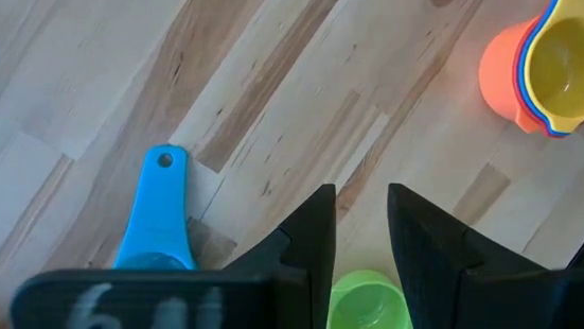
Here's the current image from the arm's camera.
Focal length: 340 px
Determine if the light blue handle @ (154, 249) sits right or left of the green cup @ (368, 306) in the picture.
left
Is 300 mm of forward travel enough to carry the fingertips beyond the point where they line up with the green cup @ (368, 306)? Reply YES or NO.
YES
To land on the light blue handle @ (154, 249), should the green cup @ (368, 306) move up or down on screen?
up
